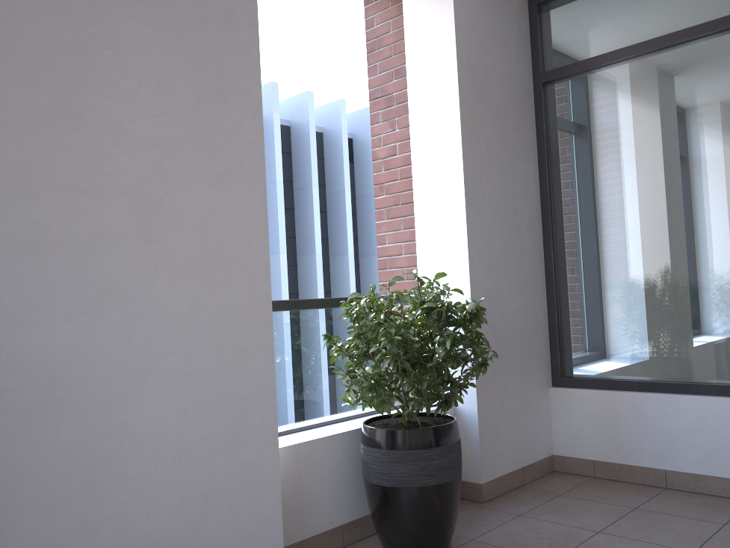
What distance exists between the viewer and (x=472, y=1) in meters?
3.66

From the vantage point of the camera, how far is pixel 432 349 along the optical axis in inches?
120

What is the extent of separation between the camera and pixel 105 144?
211 centimetres

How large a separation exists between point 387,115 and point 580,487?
7.72ft

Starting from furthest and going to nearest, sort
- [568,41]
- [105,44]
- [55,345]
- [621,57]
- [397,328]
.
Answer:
[568,41]
[621,57]
[397,328]
[105,44]
[55,345]

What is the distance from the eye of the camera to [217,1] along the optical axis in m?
2.45

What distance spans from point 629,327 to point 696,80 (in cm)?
135

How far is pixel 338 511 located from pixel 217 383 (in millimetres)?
957

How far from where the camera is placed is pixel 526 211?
3.93 metres

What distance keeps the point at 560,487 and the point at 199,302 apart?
7.75ft

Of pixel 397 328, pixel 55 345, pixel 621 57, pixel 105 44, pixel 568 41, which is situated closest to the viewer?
pixel 55 345

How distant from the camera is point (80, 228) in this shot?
203cm

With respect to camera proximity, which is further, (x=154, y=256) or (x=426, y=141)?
(x=426, y=141)

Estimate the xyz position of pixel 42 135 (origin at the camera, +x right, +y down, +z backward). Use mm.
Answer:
(-955, -410, -1973)

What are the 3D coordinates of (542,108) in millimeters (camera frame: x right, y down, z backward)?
(1084, -1011, -4038)

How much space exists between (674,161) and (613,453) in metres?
1.64

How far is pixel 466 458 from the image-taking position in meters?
3.49

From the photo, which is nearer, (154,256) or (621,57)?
(154,256)

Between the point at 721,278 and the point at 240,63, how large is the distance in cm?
258

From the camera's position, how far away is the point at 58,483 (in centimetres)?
194

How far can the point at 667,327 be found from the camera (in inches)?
140

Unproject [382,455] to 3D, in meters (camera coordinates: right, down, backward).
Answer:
(0.07, 0.75, -2.72)

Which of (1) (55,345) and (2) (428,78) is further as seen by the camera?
(2) (428,78)
